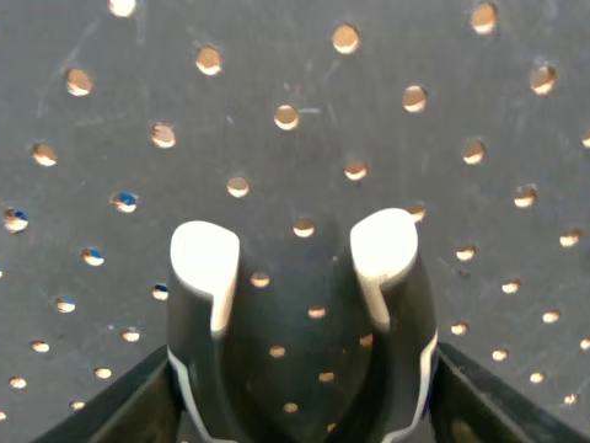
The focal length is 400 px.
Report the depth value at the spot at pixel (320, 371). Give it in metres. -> Approximately 0.120 m.
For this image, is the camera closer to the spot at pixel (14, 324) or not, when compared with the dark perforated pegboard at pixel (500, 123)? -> no
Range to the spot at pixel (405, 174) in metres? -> Depth: 0.089 m.
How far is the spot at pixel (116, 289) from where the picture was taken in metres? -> Approximately 0.102 m.
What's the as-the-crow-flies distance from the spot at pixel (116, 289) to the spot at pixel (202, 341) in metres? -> I get 0.031 m.
